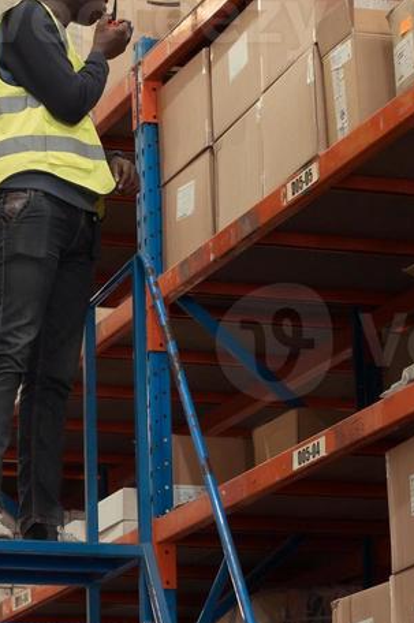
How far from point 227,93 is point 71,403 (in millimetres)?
2812

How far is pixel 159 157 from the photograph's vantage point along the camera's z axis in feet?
24.0

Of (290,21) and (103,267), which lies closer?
(290,21)

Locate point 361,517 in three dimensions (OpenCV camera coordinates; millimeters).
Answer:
(579, 771, 7361)

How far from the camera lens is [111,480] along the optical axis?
10.3m

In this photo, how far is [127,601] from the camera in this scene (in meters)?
9.27

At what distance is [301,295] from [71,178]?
3.45 feet

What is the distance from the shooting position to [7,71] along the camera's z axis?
6.92 meters

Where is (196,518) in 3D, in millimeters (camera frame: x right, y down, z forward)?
(-37, 699, 6618)

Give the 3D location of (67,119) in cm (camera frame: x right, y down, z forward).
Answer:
(-48, -67, 682)

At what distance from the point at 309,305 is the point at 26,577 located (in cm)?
160

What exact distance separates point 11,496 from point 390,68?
16.2 ft

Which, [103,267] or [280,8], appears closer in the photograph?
[280,8]

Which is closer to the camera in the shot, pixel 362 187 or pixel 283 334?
pixel 362 187

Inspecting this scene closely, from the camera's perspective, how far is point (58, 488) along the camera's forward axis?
6.93m

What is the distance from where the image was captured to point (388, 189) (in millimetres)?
6390

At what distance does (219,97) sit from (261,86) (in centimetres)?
35

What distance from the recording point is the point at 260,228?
6379 millimetres

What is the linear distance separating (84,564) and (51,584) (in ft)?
0.52

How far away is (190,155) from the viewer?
7.01 meters

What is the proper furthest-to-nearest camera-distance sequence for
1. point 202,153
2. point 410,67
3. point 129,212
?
point 129,212 → point 202,153 → point 410,67

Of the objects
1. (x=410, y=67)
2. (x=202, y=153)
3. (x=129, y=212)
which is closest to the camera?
(x=410, y=67)

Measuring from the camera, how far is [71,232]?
6.94m
